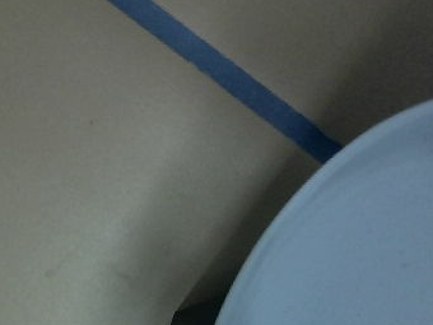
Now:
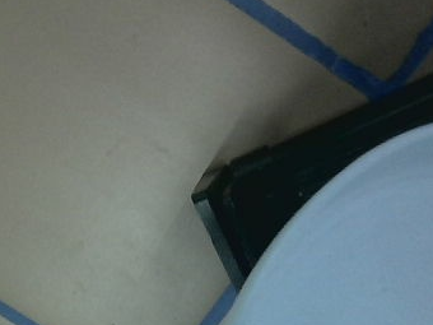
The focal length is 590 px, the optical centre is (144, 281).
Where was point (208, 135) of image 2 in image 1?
[185, 261]
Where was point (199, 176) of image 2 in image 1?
[169, 317]
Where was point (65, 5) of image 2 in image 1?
out of view
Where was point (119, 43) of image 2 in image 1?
[69, 132]
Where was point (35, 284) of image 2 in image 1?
out of view
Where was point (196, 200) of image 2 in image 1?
out of view
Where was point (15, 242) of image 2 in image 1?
out of view
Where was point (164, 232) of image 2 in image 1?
out of view
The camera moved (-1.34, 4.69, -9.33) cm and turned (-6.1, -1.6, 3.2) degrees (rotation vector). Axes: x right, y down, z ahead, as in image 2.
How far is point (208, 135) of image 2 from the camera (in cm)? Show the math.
Same point in image 1: (185, 261)
Lens distortion: small
Corrected for the turn = (185, 261) rotated by (6.1, 1.6, -3.2) degrees = (199, 195)
Parallax in y = 195 - 135 = 60 px
Pixels from centre = 195 - 281 = -86 px
Depth = (focal length * move down - pixels from centre * move ahead) / parallax = (590 * 4.69 - (-86) * (-9.33)) / 60 = (2767.1 - 802.38) / 60 = 1964.72 / 60 = 32.7 cm
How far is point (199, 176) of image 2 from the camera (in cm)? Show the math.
Same point in image 1: (169, 317)
Lens distortion: small
Corrected for the turn = (169, 317) rotated by (6.1, 1.6, -3.2) degrees = (186, 252)
Parallax in y = 252 - 176 = 76 px
Pixels from centre = 252 - 281 = -29 px
Depth = (focal length * move down - pixels from centre * move ahead) / parallax = (590 * 4.69 - (-29) * (-9.33)) / 76 = (2767.1 - 270.57) / 76 = 2496.53 / 76 = 32.8 cm
